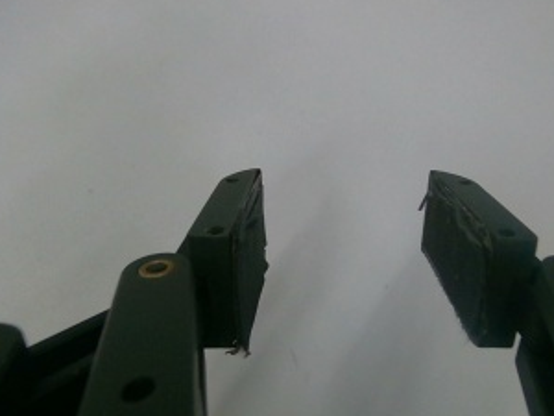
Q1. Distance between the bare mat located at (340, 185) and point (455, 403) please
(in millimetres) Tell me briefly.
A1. Going straight from the bare mat located at (340, 185) to point (455, 403) covers 93 millimeters.

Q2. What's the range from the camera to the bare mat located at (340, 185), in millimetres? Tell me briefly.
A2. The depth of the bare mat located at (340, 185) is 161 millimeters.

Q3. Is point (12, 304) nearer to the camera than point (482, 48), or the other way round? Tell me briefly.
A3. Between point (482, 48) and point (12, 304), the lens is nearest to point (12, 304).

